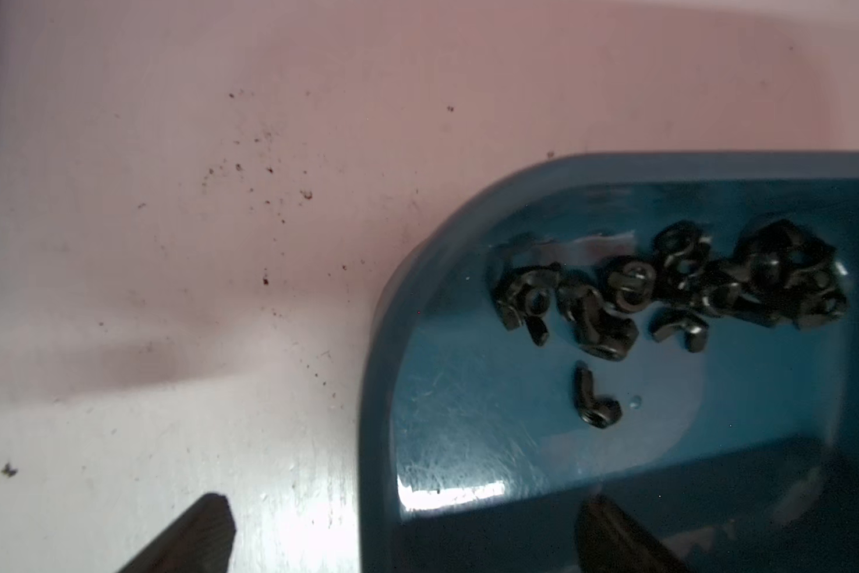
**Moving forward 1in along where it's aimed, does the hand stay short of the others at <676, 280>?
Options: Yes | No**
Yes

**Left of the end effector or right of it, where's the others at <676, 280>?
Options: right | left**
right

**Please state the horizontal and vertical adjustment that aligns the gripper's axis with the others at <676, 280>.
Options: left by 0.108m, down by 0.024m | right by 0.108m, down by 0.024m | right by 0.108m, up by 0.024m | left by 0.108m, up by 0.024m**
right by 0.108m, up by 0.024m

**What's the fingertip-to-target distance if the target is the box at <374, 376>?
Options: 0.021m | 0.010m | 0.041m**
0.041m

